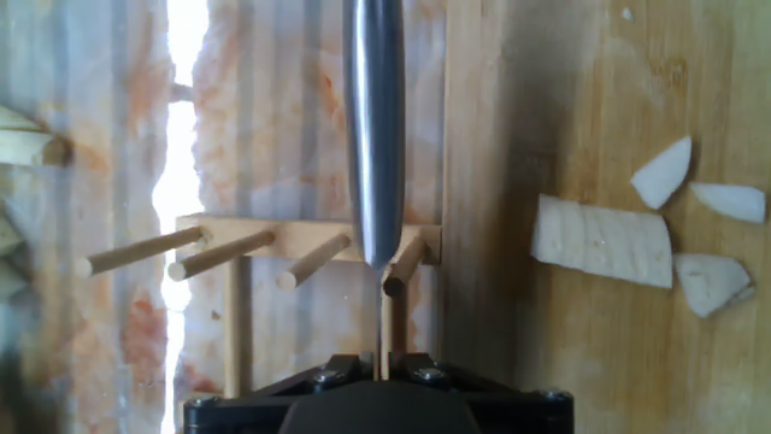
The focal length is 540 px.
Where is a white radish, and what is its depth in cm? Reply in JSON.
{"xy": [657, 180], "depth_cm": 26.8}
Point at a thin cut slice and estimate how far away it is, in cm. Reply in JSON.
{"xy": [713, 276], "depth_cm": 27.0}
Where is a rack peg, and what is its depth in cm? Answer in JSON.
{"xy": [181, 270], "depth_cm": 23.6}
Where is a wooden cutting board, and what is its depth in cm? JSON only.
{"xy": [582, 86], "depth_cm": 27.5}
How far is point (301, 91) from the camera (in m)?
0.314
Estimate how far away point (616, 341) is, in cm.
28.5
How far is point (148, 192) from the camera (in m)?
0.335
